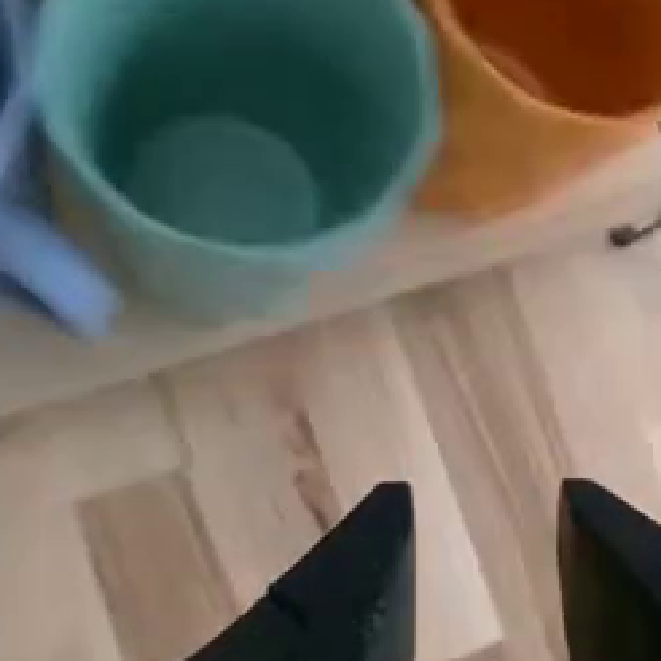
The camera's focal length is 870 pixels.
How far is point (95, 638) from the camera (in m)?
0.296
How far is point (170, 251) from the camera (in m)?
0.189
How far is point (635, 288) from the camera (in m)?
0.378
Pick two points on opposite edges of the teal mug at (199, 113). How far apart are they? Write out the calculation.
Real size ≈ 8.9 cm
Opposite edges: (50, 140), (434, 71)
Size in the image = √((434 - 50)² + (140 - 71)²) = 390 px
